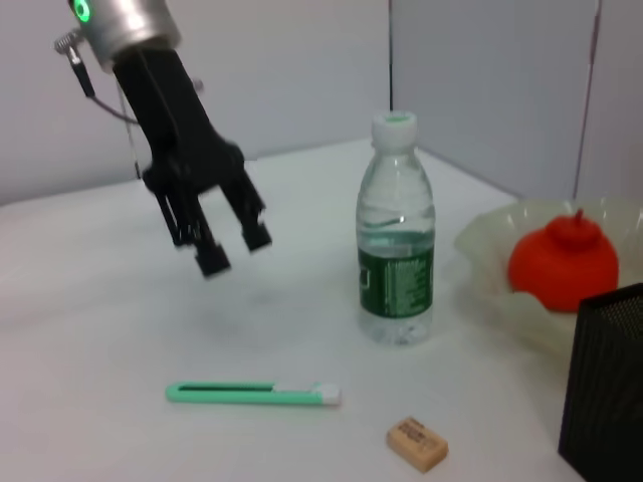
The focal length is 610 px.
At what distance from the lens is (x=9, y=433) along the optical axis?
0.420 meters

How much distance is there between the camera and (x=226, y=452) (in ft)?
1.288

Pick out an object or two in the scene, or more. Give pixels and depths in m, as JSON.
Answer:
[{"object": "knife", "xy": [251, 395], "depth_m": 0.429}, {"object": "bottle", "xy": [395, 251], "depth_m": 0.444}]

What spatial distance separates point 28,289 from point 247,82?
432 mm

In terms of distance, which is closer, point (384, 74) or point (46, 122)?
point (46, 122)

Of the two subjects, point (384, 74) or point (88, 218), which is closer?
point (88, 218)

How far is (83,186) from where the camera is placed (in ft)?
2.823

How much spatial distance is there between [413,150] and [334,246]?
235 mm

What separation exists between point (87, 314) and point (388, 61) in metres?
0.605

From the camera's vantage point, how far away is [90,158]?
849mm

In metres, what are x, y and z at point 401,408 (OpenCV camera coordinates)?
(0.050, 0.114, 0.421)

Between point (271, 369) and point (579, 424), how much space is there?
0.219 metres

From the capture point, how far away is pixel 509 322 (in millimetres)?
496

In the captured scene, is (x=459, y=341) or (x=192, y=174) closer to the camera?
(x=192, y=174)

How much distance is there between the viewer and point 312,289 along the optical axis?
571 millimetres

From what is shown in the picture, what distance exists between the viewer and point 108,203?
792mm

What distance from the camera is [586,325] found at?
327 millimetres

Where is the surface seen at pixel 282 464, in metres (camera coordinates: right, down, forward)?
(-0.028, 0.138, 0.381)
